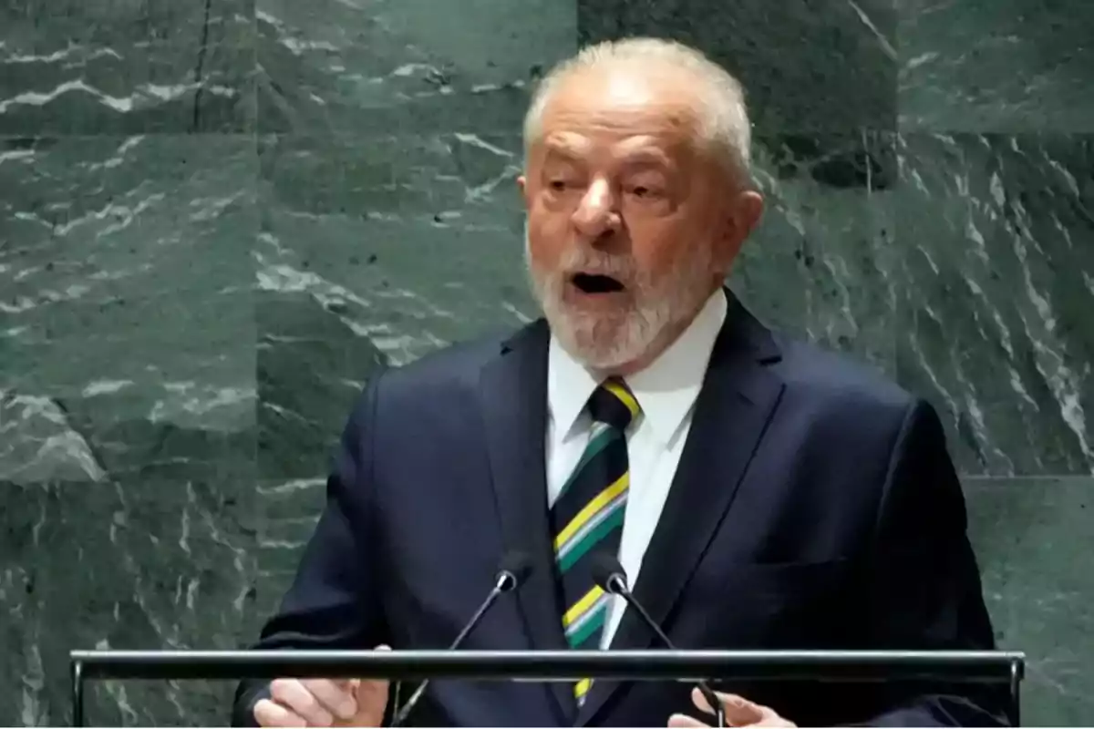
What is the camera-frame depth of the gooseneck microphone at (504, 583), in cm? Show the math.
Edges: (524, 552), (402, 725)
True size across the view ≈ 14.8 cm
Apparent size = √((524 − 402)² + (725 − 552)²) = 212 px
Focal length ≈ 11880 px
Distance from the camera = focal length × true size ÷ apparent size = 11880 × 14.8 ÷ 212 = 829.4 cm
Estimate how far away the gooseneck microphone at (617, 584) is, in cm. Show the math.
Edges: (595, 555), (720, 726)
True size across the view ≈ 14.8 cm
Apparent size = √((720 − 595)² + (726 − 555)²) = 212 px
Distance from the camera = focal length × true size ÷ apparent size = 11880 × 14.8 ÷ 212 = 829.4 cm
